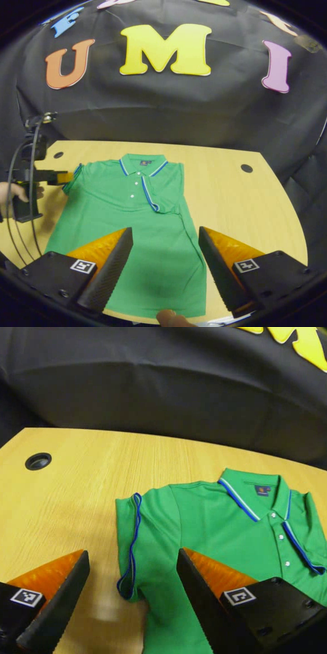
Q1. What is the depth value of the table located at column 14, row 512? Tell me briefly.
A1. Looks like 19.0 centimetres.

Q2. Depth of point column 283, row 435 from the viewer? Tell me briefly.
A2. Around 38.1 centimetres.

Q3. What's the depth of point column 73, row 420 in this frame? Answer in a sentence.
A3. It's roughly 35.1 centimetres from the lens.

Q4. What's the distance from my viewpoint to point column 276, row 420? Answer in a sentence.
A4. I'd estimate 34.9 centimetres.

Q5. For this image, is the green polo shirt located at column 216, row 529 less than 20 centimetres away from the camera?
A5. no

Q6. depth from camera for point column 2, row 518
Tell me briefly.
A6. Roughly 17.7 centimetres from the viewpoint.

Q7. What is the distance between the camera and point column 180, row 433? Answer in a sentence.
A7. Point column 180, row 433 sits about 39.2 centimetres away.

